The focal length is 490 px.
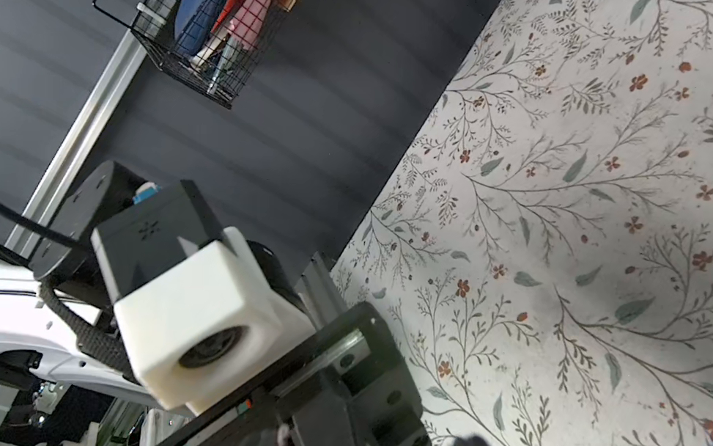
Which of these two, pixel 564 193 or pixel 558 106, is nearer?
pixel 564 193

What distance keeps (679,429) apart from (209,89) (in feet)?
1.607

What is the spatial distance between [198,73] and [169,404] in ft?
1.524

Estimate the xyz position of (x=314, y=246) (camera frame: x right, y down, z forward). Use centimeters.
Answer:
(-6.8, 3.2, 80.8)

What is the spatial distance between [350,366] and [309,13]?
0.577 metres

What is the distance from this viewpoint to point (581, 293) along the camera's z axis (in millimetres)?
414

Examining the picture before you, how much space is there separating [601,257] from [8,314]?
17.84 inches

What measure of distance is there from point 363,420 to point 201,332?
0.087m

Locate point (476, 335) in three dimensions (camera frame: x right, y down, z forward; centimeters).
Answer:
(11.8, 10.1, 49.0)

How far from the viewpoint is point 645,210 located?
0.397 metres

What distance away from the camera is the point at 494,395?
446mm

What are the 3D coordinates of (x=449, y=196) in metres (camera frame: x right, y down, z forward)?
(0.116, -0.033, 0.612)

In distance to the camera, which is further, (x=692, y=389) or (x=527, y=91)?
(x=527, y=91)

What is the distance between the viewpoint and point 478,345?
0.482 m

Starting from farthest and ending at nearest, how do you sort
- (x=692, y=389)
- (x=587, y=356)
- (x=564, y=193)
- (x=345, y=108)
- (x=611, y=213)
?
(x=345, y=108), (x=564, y=193), (x=611, y=213), (x=587, y=356), (x=692, y=389)

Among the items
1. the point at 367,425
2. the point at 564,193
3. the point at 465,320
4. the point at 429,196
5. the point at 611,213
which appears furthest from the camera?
the point at 429,196

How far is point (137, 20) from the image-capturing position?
592 mm

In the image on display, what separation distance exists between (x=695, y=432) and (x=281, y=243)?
585 millimetres

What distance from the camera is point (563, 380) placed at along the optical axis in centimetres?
40.0

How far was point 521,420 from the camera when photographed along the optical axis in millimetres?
416

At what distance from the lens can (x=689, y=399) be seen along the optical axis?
325 mm

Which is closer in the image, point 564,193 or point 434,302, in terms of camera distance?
point 564,193

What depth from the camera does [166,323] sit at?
0.125 metres
